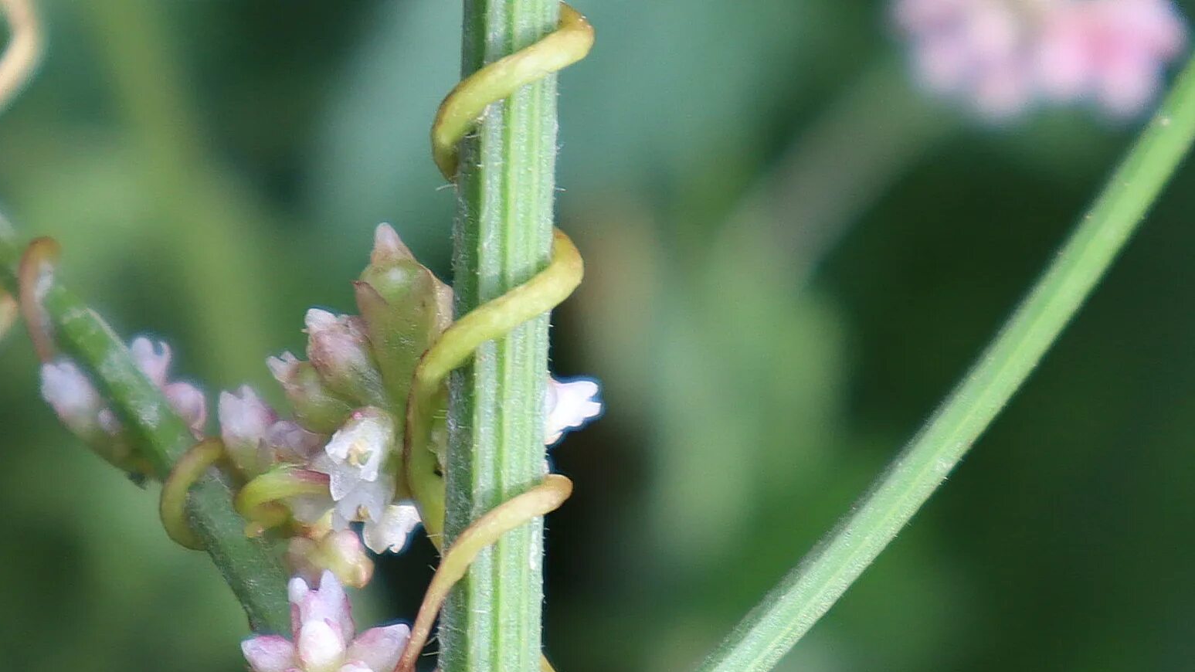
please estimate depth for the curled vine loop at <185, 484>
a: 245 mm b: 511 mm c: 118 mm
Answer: c
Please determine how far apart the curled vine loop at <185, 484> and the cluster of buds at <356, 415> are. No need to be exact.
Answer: 13 mm
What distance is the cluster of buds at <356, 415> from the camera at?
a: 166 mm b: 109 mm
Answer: b
